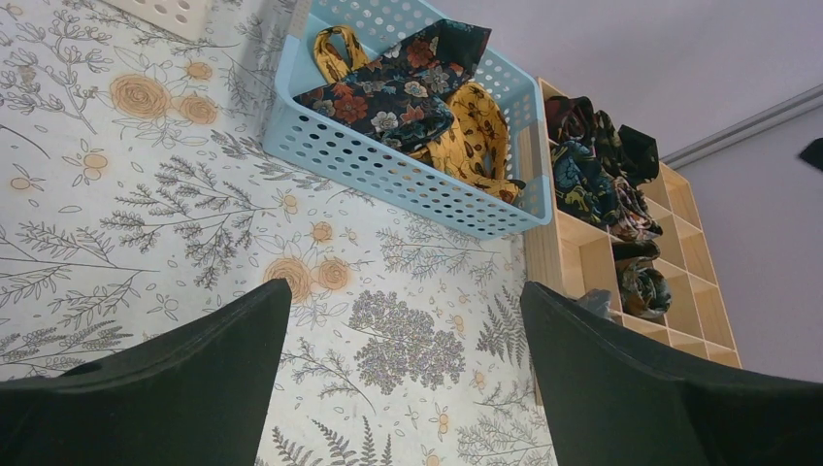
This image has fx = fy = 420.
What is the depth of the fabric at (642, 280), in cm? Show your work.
Real span ≈ 10.1 cm
Edge pixels: (635, 243), (650, 317)
Span in the image = √((650 - 635)² + (317 - 243)²) = 76 px
Depth = focal length × real span / span in the image = 420 × 10.1 / 76 = 55.8 cm
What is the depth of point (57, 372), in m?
0.241
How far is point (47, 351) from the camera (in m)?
0.241
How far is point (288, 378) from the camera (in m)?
0.313
